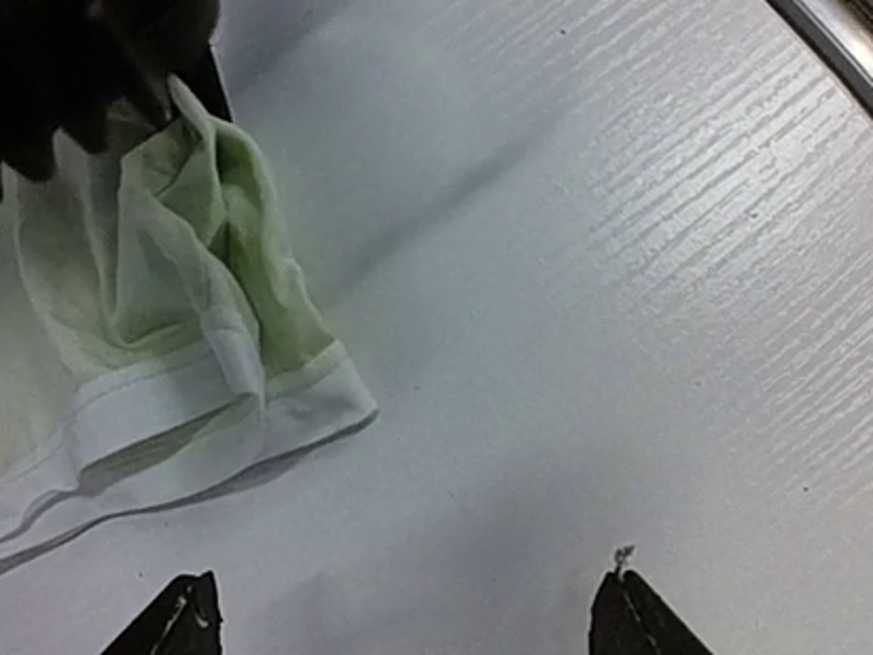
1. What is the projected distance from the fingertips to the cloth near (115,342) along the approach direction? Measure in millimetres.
65mm
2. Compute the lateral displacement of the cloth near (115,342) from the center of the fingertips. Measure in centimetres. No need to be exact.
Left 6cm
